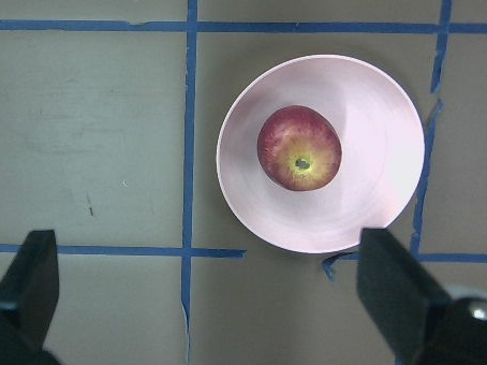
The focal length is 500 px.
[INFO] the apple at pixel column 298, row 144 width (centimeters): 7.1
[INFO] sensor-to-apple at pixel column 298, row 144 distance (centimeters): 43.1
